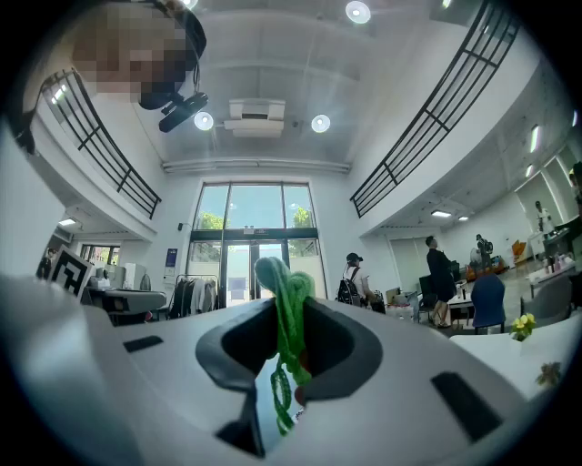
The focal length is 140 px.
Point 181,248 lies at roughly 2.676 meters from the camera.
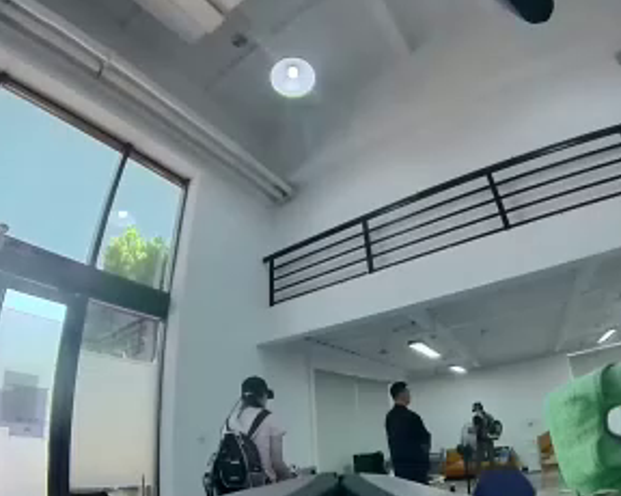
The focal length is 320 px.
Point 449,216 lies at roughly 3.232 meters from the camera.
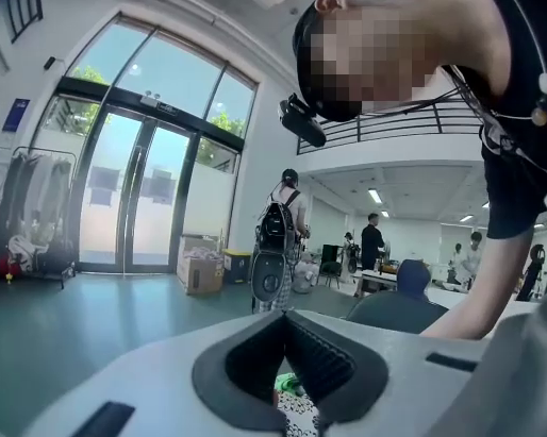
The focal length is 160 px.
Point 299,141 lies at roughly 3.777 meters from the camera.
